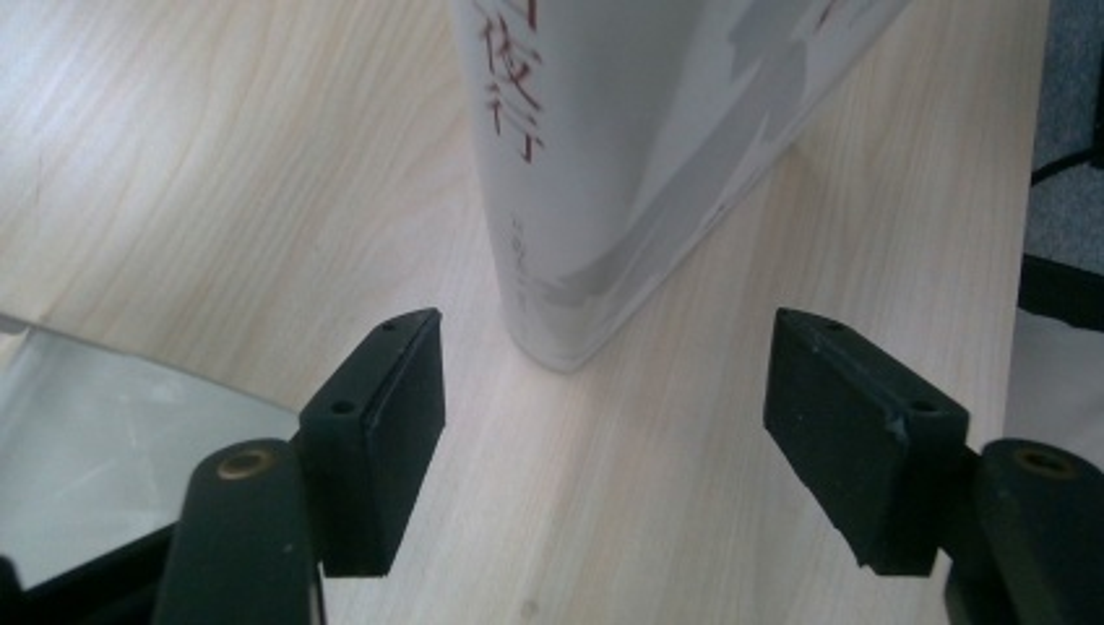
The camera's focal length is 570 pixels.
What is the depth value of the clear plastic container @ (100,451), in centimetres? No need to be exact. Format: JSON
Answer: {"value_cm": 21}
